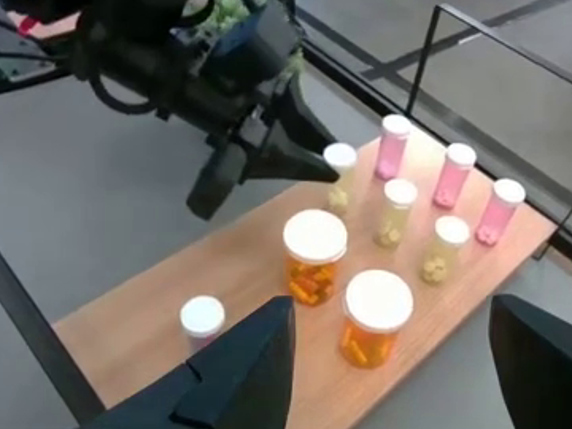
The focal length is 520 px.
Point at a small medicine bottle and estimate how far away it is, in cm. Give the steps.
Location: (378, 293)
Edge pixels: (345, 317), (406, 321)
Apparent span = sqrt((406 - 345)**2 + (321 - 317)**2) = 61 px
Physical span ~ 3.8 cm
Depth = focal length * physical span / apparent span = 520 * 3.8 / 61 = 32.4 cm
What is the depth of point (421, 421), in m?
0.401
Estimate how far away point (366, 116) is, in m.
0.635
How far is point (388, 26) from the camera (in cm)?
246.3
